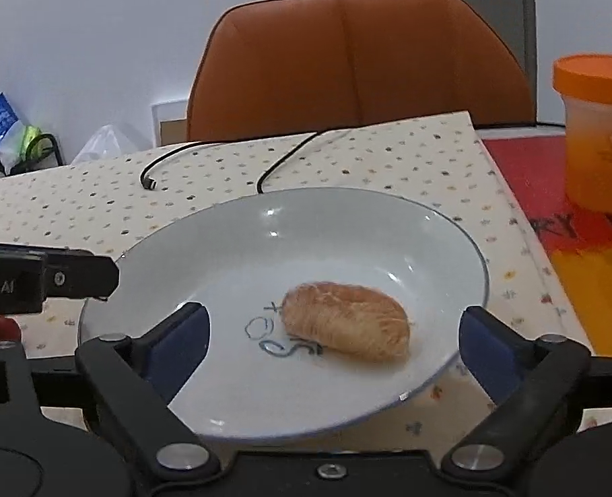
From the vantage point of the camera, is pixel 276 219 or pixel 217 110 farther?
pixel 217 110

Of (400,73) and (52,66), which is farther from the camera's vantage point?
(52,66)

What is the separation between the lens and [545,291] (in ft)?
0.842

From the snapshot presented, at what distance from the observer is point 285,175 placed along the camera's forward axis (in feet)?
1.544

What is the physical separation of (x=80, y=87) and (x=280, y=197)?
177.1 cm

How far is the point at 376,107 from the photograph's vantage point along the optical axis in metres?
0.698

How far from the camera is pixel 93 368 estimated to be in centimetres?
8.1

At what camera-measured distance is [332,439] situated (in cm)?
20.9

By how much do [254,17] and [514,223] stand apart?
49.2cm

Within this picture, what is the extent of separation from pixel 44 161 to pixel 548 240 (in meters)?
1.990

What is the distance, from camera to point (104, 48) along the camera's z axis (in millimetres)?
1682

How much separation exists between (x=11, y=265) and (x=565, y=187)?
1.264ft

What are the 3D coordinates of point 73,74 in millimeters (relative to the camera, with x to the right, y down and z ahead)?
(-921, -656, 1737)

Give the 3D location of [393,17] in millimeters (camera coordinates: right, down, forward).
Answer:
(125, -331, 664)

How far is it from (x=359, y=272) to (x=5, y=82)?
2.087 m

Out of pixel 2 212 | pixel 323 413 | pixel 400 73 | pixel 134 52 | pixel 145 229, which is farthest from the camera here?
pixel 134 52

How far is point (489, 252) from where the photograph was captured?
1.002 feet

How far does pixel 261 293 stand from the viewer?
0.302 meters

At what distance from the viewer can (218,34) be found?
633 mm

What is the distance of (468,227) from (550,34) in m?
1.413

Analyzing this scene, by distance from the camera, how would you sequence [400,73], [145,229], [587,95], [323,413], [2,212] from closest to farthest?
[323,413]
[587,95]
[145,229]
[2,212]
[400,73]

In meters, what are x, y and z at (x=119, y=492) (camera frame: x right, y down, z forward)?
(-0.022, 0.029, 0.051)
